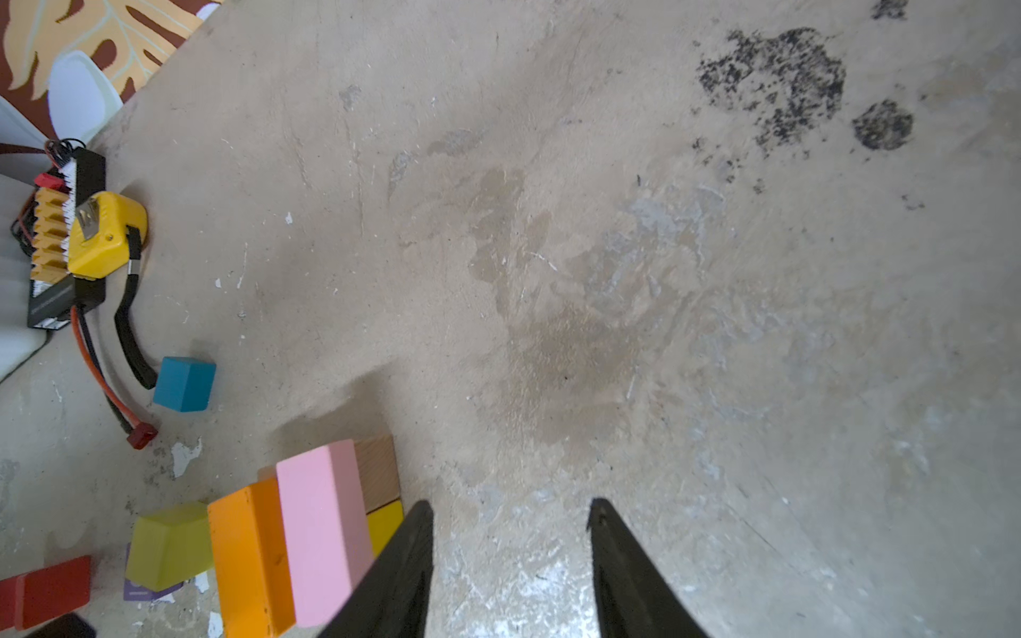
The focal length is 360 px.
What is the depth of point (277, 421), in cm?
21.6
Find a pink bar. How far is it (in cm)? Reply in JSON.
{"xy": [327, 539], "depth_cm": 14.0}
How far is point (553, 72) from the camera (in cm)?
19.0
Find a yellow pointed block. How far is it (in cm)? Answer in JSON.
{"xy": [172, 548], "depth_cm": 19.2}
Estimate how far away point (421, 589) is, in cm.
8.2
